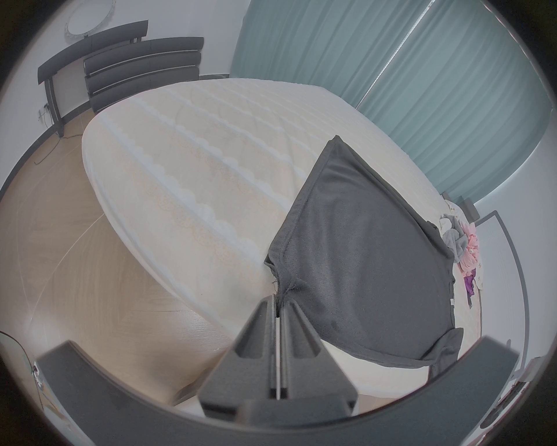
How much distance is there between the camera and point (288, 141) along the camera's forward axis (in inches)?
10.59

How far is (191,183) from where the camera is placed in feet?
0.513

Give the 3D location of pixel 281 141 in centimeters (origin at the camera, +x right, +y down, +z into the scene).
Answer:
(0.6, -15.3, 26.0)

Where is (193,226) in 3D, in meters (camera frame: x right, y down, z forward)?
(-0.085, 0.003, 0.138)

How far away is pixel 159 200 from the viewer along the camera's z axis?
0.443 ft

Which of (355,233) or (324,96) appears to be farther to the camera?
(324,96)

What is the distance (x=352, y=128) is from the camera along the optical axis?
51.8cm

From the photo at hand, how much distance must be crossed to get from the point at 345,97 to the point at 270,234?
1.672 m

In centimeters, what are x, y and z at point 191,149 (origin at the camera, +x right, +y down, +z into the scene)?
(-12.1, -10.3, 17.8)

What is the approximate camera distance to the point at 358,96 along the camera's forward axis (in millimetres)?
1038

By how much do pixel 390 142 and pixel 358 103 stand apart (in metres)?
0.629

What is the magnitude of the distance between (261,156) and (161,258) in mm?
190

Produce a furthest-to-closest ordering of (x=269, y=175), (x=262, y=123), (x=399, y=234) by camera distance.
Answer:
(x=262, y=123), (x=399, y=234), (x=269, y=175)

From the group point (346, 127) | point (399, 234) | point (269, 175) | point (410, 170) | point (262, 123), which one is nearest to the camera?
point (269, 175)

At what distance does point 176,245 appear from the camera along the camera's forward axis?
127mm

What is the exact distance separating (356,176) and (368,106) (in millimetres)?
1417

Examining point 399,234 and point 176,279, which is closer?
point 176,279

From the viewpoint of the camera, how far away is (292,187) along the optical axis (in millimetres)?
211

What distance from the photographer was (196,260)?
12.8 cm

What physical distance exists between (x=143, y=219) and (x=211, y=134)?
0.161 meters

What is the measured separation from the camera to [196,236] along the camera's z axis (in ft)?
0.445

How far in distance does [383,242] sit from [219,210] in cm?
25.0

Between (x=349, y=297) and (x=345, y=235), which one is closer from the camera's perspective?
(x=349, y=297)
